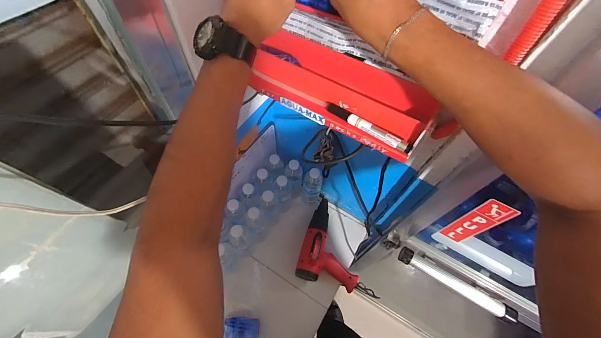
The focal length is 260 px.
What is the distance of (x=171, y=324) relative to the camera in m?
0.228

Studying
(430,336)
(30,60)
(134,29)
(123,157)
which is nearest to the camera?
(134,29)

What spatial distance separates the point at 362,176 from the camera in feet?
2.308

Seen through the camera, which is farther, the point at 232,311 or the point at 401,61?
the point at 232,311

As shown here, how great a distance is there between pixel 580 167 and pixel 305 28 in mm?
349

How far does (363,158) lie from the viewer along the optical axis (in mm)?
660

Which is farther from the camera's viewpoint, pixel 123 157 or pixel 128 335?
pixel 123 157

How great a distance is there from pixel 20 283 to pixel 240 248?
0.442 meters

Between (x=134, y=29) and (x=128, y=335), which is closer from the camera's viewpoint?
(x=128, y=335)

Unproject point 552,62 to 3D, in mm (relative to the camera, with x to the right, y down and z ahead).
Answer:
(284, -119, 291)

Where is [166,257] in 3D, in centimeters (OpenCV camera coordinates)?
(-13.0, 8.6, 25.1)

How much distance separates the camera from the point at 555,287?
0.228 meters

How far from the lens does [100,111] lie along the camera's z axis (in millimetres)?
620

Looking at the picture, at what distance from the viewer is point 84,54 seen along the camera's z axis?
53.8 centimetres

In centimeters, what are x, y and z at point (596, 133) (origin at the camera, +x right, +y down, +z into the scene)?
(24.3, -2.9, 21.2)

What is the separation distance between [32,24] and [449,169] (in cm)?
79.0

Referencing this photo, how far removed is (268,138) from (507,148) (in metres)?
0.608

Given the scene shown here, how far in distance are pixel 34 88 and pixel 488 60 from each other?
2.391ft

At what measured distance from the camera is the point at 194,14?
1.180 ft

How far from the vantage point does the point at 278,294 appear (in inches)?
31.24

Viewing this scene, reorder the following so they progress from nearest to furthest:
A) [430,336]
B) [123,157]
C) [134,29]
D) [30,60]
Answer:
[134,29] → [30,60] → [123,157] → [430,336]

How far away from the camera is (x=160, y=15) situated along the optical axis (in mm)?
335

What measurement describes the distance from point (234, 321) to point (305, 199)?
424 mm
